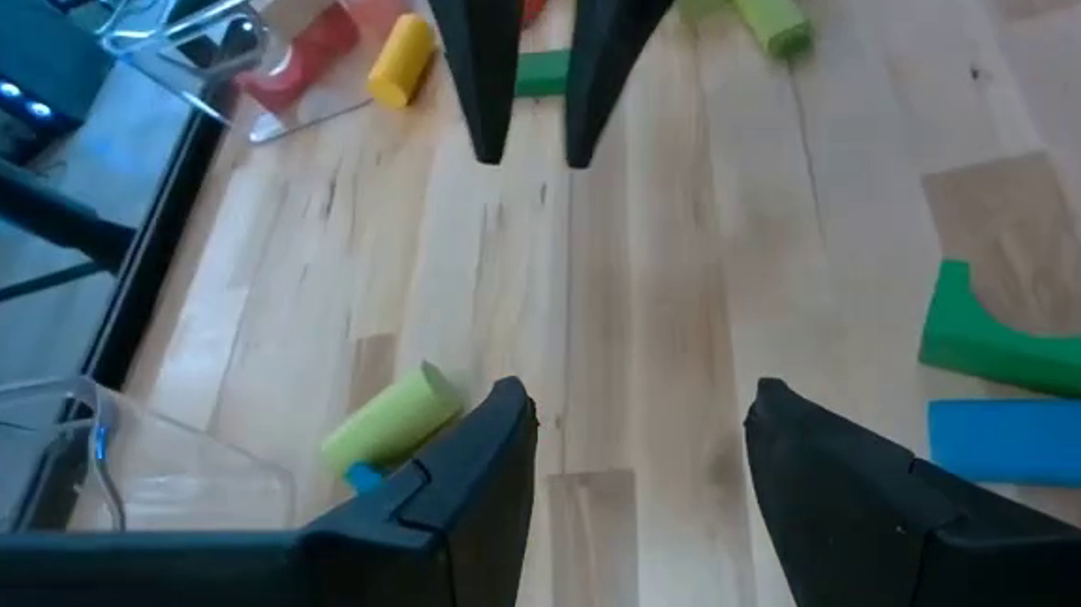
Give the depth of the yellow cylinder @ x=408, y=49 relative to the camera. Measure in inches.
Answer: ~16.5 in.
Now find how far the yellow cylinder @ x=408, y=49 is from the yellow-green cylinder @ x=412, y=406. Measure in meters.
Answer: ~0.269 m.
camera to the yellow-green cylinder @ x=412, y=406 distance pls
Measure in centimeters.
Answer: ~27.6 cm.
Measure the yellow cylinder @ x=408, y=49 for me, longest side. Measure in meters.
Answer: ~0.067 m.
